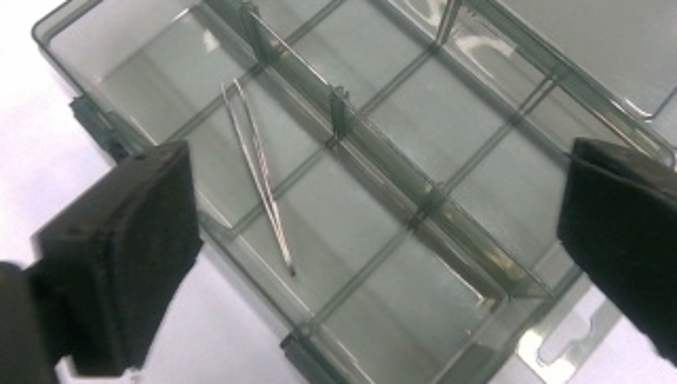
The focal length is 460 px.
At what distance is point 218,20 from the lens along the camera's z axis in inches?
8.31

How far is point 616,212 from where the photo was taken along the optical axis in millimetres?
81

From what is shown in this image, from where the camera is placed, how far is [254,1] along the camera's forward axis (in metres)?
0.214

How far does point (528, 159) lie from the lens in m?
0.192

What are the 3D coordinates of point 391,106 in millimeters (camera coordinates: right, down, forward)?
(23, -37, 199)

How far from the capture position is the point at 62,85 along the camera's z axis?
0.676 feet

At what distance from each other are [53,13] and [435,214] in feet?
0.528

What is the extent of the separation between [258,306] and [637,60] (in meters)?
0.197

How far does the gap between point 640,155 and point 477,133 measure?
112 millimetres

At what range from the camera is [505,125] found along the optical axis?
0.643 ft

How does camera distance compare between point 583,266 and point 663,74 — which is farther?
point 663,74

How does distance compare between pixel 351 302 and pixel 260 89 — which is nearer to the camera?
pixel 351 302

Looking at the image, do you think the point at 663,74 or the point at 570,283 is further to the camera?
the point at 663,74

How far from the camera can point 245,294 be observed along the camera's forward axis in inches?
7.23

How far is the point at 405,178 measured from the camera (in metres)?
0.171

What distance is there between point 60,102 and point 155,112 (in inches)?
1.74

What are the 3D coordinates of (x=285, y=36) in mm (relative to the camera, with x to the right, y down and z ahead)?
(-24, -71, 209)

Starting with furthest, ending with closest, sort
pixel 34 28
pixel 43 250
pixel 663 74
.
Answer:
pixel 663 74, pixel 34 28, pixel 43 250

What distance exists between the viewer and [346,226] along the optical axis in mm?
188

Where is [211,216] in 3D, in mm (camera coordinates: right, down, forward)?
(-52, 10, 190)

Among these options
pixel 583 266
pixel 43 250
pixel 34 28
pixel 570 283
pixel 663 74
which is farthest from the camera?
pixel 663 74

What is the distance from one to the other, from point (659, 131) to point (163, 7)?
0.231m
